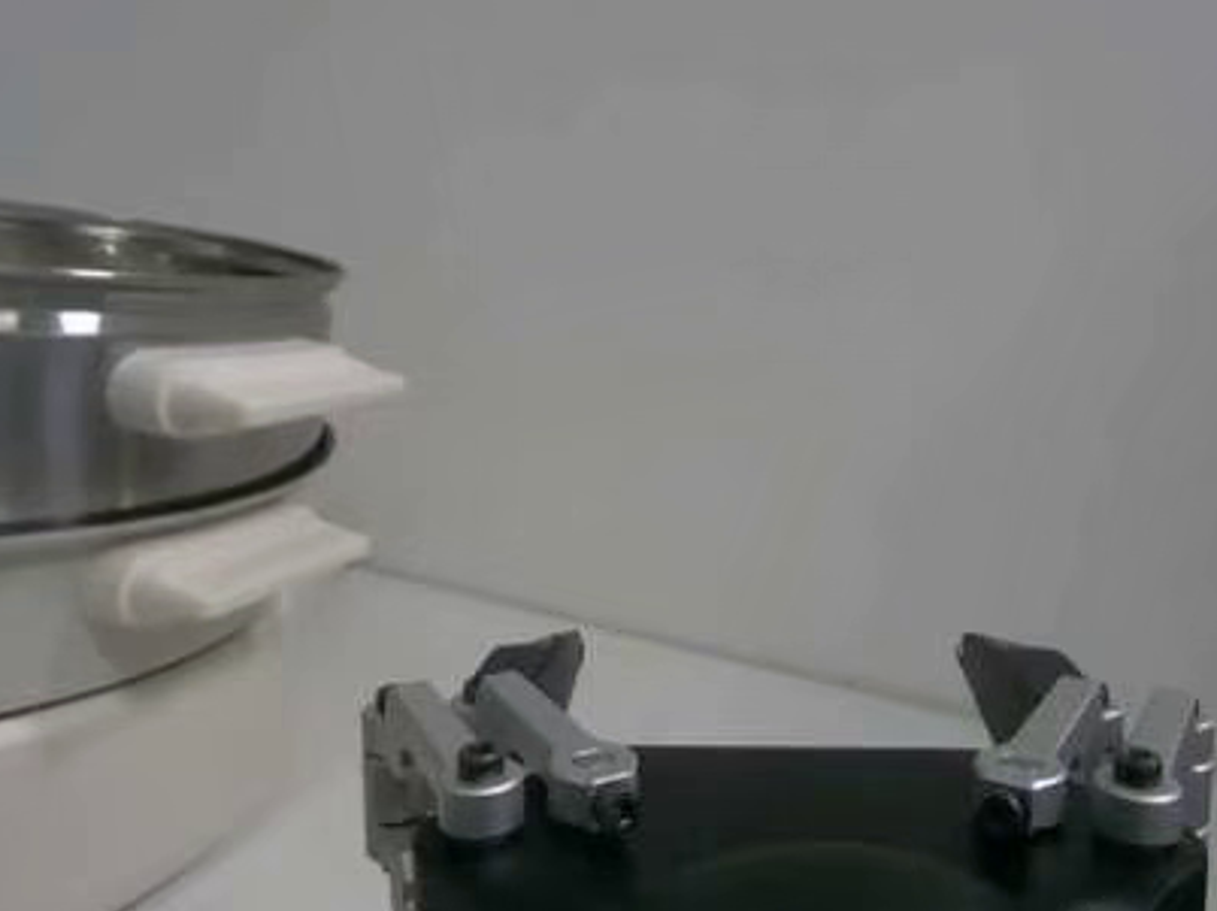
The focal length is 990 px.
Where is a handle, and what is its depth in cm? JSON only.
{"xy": [183, 388], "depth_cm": 28.0}
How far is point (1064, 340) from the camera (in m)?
0.56
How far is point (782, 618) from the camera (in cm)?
62.1
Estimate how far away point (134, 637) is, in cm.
31.3
